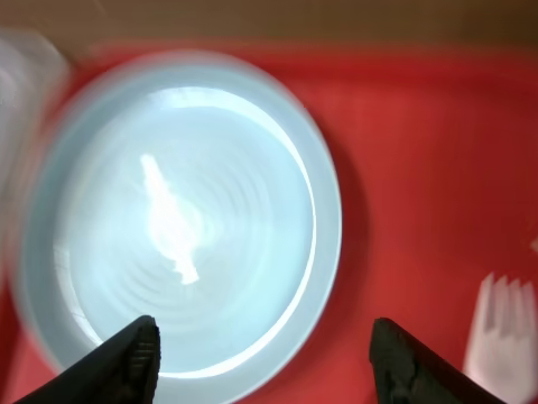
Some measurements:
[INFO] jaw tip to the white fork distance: 12.0 centimeters
